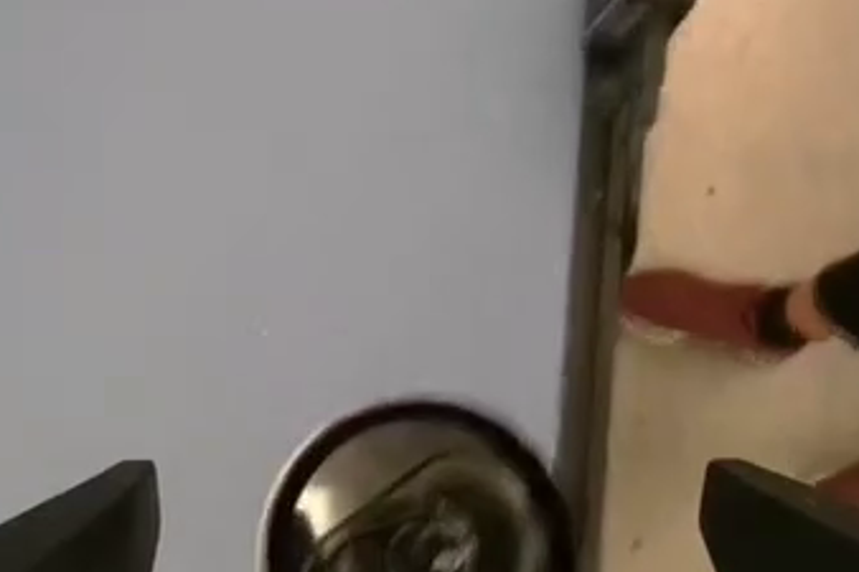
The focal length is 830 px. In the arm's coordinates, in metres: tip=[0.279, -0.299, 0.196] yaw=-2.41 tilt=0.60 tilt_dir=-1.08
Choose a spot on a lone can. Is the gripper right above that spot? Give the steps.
Lone can: pixel (420, 555)
Spot straight below the gripper: (376, 509)
Error right in the picture ≈ 0.008 m
Error up in the picture ≈ -0.007 m
Picture right, in the arm's axes = (cos(yaw), sin(yaw)) = (cos(-2.41), sin(-2.41)) = (-0.744, -0.668)
Picture up, in the arm's axes = (-sin(yaw), cos(yaw)) = (0.668, -0.744)
Move = error right × picture right + error up × picture up = 0.008 × (-0.744, -0.668) + (-0.007) × (0.668, -0.744) = (-0.011, 0.000) m
New position = tip + move = (0.279, -0.299) + (-0.011, 0.000) = (0.268, -0.299) m
Distance to move = √((-0.011)² + 0.000²) = 0.011 m
Lined up (within 0.02 m)? 0.011 < 0.02, so yes
